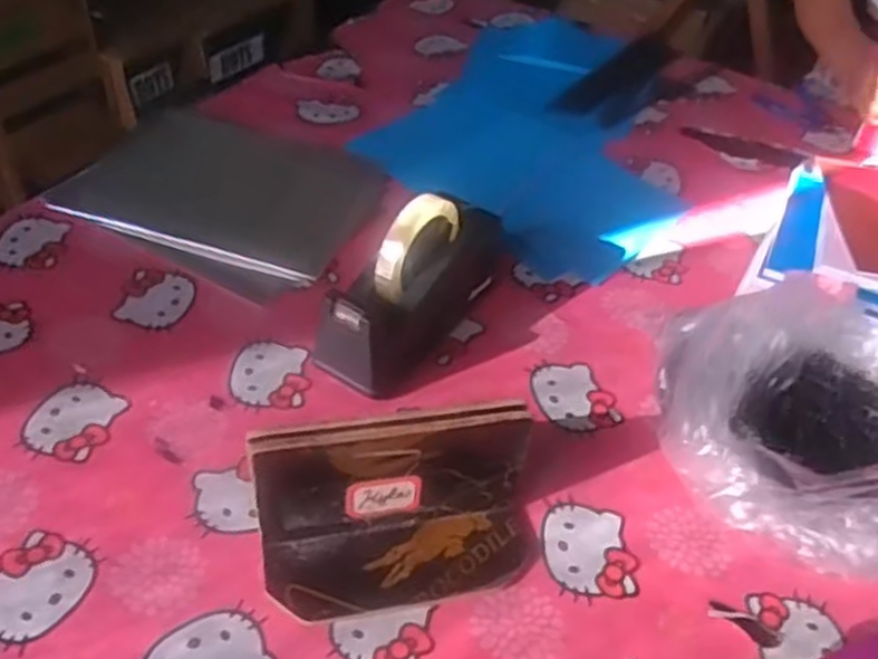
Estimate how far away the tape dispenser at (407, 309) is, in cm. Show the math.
Opposite edges: (477, 209), (338, 380)
Physical span ~ 20.0 cm
Span in pixels = sqrt((477 - 338)**2 + (380 - 209)**2) = 220 px
Focal length ~ 820 px
Depth = focal length * physical span / span in pixels = 820 * 20.0 / 220 = 74.5 cm
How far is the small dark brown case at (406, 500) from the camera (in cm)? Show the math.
Opposite edges: (259, 531), (519, 496)
Physical span ~ 18.5 cm
Span in pixels = sqrt((519 - 259)**2 + (531 - 496)**2) = 262 px
Depth = focal length * physical span / span in pixels = 820 * 18.5 / 262 = 57.9 cm
